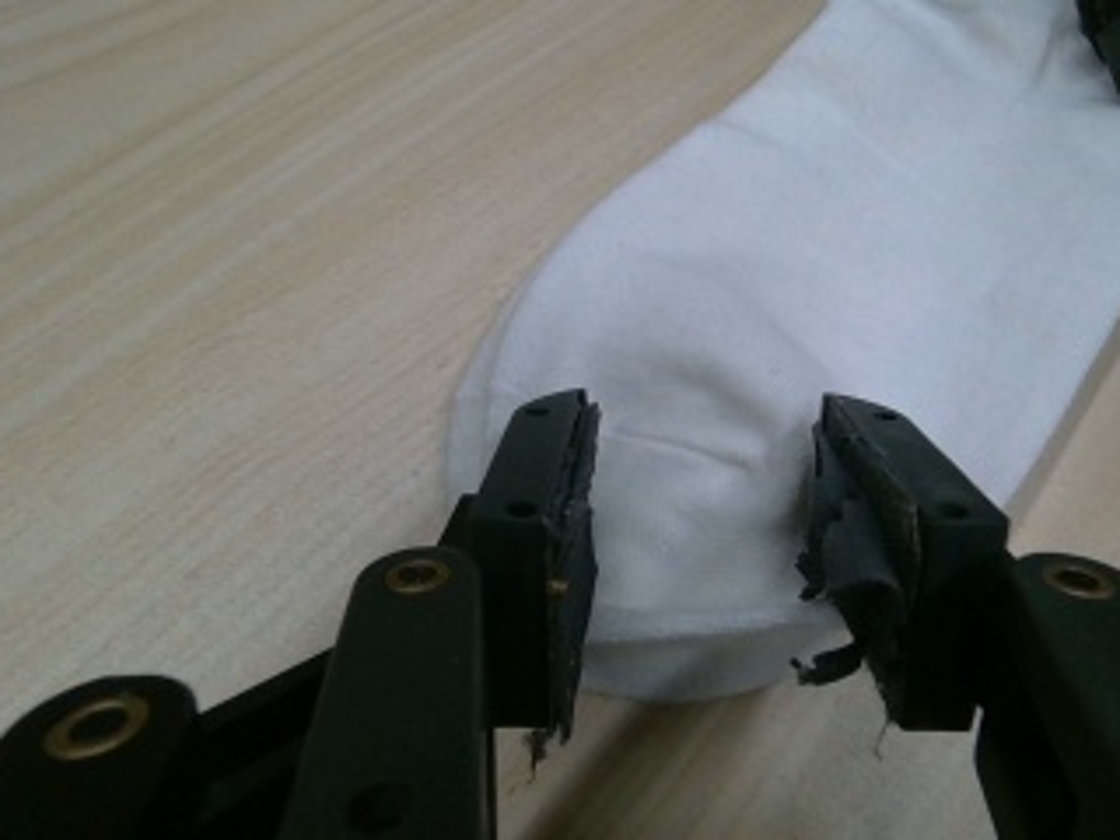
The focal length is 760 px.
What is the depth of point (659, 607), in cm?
9.3
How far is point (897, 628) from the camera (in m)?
0.074
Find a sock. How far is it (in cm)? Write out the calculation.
Position in the image: (880, 229)
Opposite edges: (687, 136), (1007, 503)
Apparent span = √((1007 - 687)² + (503 - 136)²) = 487 px
Physical span ≈ 8.4 cm
Distance = focal length × physical span / apparent span = 760 × 8.4 / 487 = 13.1 cm
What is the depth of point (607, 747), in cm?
10.1
